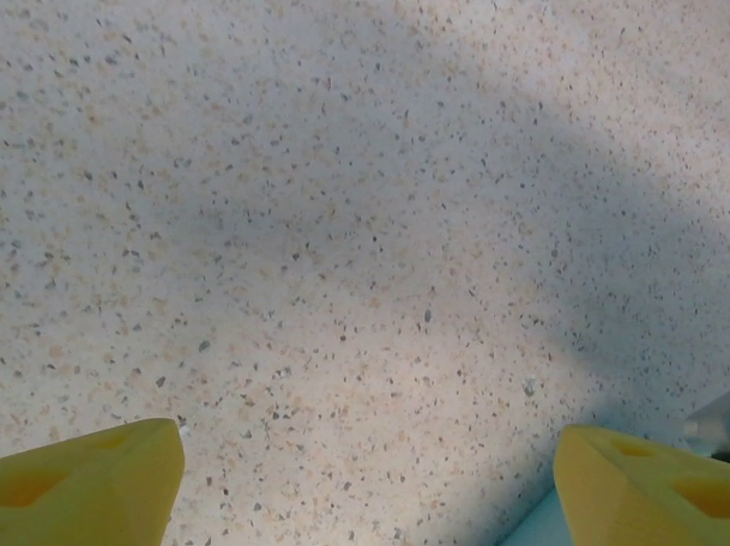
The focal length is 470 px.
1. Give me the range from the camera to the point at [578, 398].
23.4cm
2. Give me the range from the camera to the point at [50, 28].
16.9cm
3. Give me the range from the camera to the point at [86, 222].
16.2cm
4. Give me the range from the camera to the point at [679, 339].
27.1cm
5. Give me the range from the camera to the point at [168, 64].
18.3cm
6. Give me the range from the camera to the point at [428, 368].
20.4cm
